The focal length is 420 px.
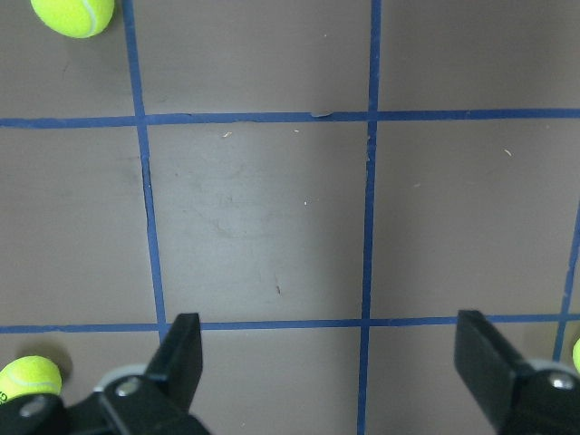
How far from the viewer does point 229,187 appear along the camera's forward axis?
45.4cm

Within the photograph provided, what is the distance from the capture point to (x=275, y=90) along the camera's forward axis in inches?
16.88

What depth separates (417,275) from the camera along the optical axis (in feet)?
1.60

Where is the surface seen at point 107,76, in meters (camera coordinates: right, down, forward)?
(-0.189, -0.139, 0.421)

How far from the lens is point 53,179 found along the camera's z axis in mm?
447

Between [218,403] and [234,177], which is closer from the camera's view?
[234,177]

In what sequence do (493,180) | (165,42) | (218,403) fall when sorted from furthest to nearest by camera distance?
(218,403)
(493,180)
(165,42)

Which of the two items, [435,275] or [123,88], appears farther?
[435,275]

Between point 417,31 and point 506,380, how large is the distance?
387mm

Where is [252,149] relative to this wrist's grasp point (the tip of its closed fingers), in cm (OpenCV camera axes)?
(-5.8, -10.9, 28.5)

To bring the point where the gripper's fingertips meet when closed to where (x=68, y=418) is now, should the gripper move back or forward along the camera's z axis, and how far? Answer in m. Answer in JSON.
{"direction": "back", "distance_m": 0.063}

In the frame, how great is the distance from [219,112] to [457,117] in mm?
246

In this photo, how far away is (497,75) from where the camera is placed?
430mm

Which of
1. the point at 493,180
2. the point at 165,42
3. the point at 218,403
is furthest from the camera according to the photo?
the point at 218,403

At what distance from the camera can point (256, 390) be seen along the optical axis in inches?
20.55

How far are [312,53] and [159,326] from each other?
0.35 meters

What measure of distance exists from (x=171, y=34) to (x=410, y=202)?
0.982 feet

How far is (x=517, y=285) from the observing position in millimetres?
493

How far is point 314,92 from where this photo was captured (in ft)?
1.41

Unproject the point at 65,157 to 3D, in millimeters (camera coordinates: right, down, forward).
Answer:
(-241, -61, 441)

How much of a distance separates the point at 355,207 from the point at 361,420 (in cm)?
27.8

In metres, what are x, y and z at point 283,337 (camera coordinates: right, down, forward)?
(-0.017, 0.144, 0.504)

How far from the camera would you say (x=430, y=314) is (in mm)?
500

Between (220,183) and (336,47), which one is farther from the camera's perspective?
(220,183)

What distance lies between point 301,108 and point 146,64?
0.16 m

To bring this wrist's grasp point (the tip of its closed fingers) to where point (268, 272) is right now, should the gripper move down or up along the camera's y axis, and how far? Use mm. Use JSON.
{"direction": "down", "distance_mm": 25}

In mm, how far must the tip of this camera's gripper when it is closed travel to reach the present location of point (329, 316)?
349
